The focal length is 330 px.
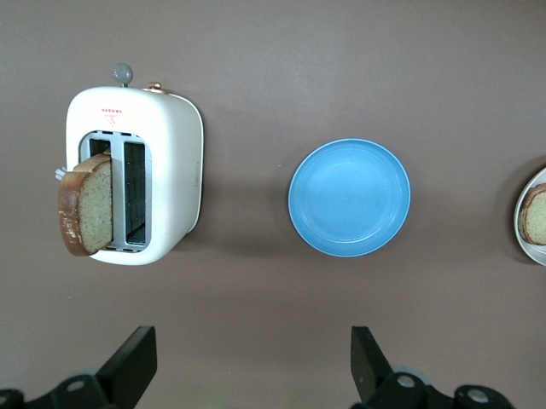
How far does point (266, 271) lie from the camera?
60.0 centimetres

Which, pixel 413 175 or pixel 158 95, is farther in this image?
pixel 413 175

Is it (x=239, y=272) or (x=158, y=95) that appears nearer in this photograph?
(x=158, y=95)

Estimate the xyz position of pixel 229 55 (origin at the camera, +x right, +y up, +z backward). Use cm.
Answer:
(-7.3, 23.8, -51.2)

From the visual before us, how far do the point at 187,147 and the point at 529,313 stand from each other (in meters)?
0.670

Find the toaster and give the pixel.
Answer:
[163, 170]

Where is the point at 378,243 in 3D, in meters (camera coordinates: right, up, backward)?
(0.174, -0.059, -0.560)

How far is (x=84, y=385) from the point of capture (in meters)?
0.103

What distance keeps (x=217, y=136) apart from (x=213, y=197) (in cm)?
10.3

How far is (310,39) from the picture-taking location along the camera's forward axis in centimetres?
50.3

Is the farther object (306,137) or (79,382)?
(306,137)

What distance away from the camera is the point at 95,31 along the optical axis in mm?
508

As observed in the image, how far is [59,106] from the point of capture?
53.8 centimetres

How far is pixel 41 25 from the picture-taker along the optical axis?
0.508 m

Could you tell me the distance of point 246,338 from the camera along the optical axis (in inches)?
25.03

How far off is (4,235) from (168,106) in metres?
0.445

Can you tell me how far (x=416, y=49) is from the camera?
0.502 m

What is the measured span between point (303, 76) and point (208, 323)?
1.555 ft
